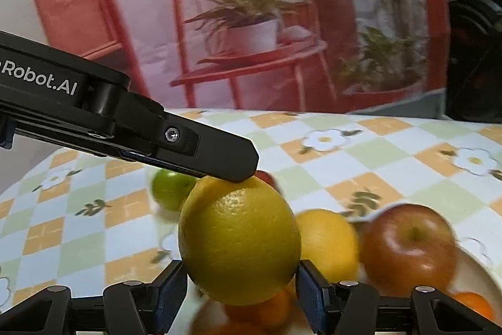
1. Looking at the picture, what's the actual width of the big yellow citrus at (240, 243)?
Approximately 4.6 cm.
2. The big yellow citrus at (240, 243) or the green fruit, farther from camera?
The green fruit, I'd say.
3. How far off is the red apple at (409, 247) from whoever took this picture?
It's 17.5 cm away.
